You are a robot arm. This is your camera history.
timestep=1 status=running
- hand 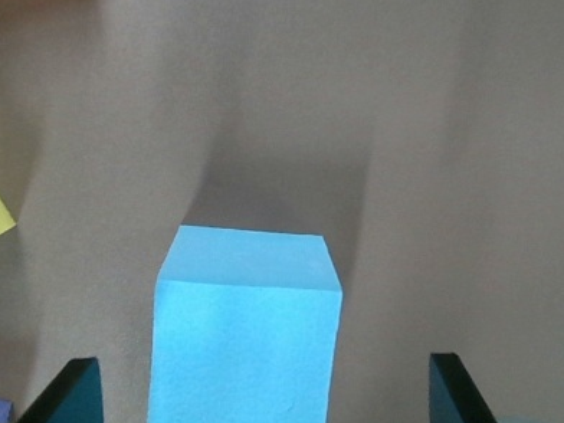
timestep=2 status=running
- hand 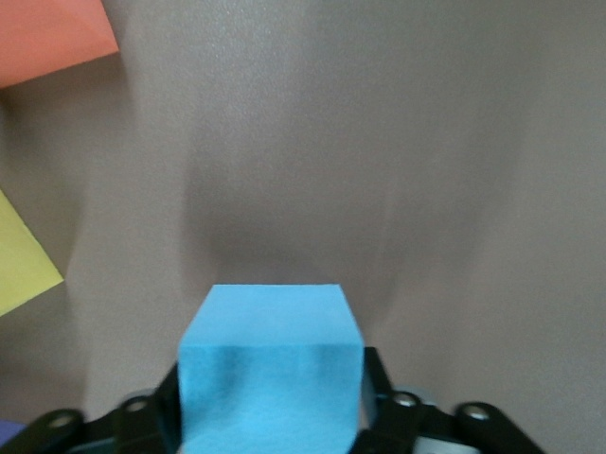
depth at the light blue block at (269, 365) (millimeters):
115
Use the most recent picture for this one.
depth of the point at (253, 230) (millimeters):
168
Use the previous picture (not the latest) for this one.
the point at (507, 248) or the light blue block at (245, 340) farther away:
point at (507, 248)
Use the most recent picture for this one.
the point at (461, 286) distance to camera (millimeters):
177
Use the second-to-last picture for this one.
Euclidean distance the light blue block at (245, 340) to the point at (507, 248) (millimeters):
130
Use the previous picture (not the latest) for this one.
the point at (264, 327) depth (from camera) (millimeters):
170
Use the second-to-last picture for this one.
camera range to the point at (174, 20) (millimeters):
211
